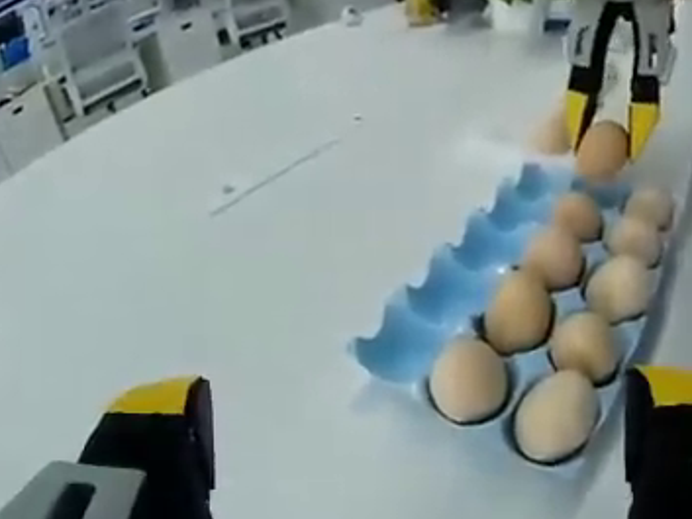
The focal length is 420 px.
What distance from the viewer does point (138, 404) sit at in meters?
0.096

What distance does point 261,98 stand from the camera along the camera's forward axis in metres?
0.662

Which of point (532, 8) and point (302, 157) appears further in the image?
point (532, 8)

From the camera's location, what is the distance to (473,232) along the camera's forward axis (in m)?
0.292

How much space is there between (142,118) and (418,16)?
2.224 ft

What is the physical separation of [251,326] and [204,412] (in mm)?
202

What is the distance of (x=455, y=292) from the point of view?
0.868 ft

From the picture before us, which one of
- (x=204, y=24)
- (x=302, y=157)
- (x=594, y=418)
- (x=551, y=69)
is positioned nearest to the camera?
(x=594, y=418)

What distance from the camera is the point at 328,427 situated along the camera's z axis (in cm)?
23.6

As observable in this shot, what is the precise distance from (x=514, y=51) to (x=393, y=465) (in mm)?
715

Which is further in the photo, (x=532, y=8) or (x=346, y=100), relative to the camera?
(x=532, y=8)

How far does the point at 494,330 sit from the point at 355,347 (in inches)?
3.13

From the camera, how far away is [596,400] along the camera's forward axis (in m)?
0.169

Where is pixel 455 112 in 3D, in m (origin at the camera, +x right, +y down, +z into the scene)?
(0.138, -0.186, 0.492)

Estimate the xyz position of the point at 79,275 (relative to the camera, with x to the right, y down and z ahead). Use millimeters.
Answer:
(-294, 30, 391)

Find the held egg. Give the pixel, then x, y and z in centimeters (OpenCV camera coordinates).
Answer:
[602, 149], at (18.8, -7.6, 25.7)

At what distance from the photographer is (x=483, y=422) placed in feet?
0.627

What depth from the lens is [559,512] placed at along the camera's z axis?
16.6cm

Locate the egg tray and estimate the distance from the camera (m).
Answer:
[447, 284], 0.269 m
